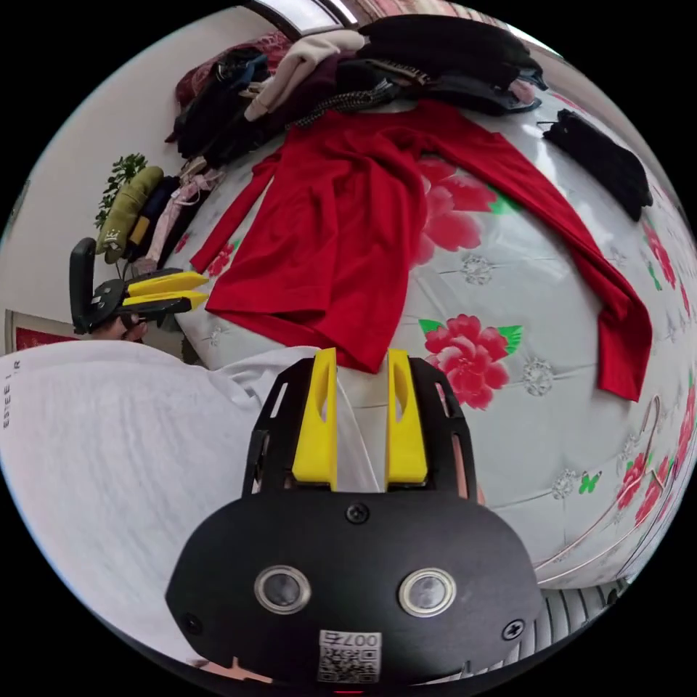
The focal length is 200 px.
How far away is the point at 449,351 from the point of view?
156 mm

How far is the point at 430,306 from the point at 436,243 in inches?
2.66

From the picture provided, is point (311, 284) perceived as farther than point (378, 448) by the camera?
Yes

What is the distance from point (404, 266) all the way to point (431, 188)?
0.12 m

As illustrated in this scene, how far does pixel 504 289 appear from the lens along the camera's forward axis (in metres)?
0.14

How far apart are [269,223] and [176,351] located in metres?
1.35

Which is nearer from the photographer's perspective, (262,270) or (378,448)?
(378,448)

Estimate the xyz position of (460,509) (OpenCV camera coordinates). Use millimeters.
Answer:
(31, 43, 41)

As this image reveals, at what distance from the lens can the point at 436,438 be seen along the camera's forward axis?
0.220ft

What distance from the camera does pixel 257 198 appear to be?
0.30 meters

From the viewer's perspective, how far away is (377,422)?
167 mm

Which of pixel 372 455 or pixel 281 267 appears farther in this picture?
pixel 281 267

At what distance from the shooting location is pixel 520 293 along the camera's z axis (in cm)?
13.7

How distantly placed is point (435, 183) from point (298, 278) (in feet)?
0.66

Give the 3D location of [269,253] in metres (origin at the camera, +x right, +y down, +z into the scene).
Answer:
(-0.102, -0.131, 0.231)

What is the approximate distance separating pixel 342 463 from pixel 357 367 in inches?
3.53

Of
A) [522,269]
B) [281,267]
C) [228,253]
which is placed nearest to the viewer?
[522,269]

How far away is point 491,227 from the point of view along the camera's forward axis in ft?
0.49

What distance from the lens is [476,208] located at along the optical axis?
0.513 ft

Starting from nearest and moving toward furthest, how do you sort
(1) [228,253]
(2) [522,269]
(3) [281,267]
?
(2) [522,269]
(3) [281,267]
(1) [228,253]

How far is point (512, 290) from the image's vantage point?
139 millimetres

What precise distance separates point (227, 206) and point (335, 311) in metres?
0.43

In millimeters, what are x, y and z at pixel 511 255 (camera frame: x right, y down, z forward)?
(154, -94, 141)
